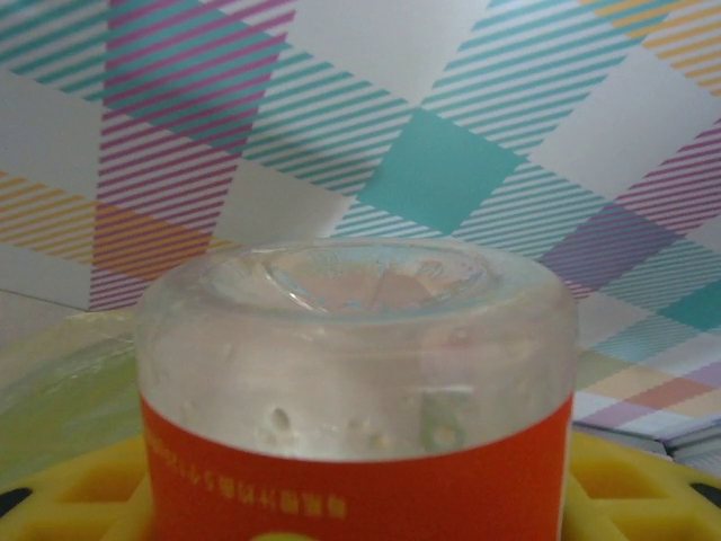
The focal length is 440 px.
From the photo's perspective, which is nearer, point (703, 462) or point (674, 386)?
point (674, 386)

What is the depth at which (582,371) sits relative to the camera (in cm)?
56.3

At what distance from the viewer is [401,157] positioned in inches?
11.92

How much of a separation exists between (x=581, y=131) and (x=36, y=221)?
1.346 feet

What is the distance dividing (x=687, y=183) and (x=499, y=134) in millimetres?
155

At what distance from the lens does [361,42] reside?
0.241 m

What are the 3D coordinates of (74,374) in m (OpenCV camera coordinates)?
(-0.101, 0.037, 0.158)

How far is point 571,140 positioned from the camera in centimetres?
29.1

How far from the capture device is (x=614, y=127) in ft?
0.931

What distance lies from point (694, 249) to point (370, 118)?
31.0cm

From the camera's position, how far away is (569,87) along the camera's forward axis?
262mm

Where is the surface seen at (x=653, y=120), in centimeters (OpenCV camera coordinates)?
(19.1, -9.7, 27.9)

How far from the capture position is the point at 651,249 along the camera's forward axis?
0.378 metres

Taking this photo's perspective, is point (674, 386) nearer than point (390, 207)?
No

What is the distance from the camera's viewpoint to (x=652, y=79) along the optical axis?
0.845 feet

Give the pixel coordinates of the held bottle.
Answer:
(355,349)

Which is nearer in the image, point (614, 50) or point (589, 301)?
point (614, 50)

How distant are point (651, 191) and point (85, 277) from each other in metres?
0.483
